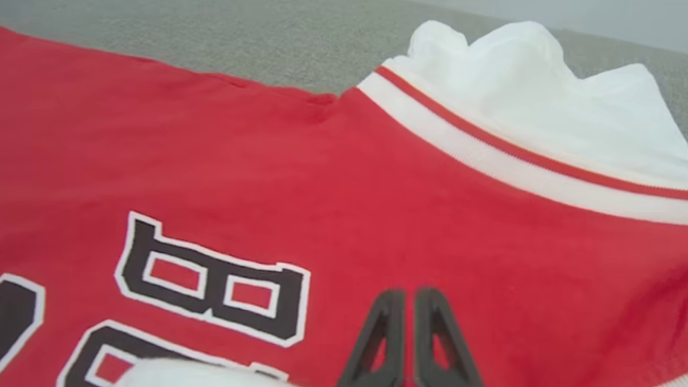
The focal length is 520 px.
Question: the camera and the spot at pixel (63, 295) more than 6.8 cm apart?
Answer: yes

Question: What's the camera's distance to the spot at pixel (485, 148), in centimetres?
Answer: 17.4 cm

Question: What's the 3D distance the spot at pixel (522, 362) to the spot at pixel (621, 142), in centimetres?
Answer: 10.9 cm

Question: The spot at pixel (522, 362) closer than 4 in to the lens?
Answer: no

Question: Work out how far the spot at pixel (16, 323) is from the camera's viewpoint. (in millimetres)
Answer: 156 mm

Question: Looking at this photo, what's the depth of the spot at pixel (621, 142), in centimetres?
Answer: 19.0 cm

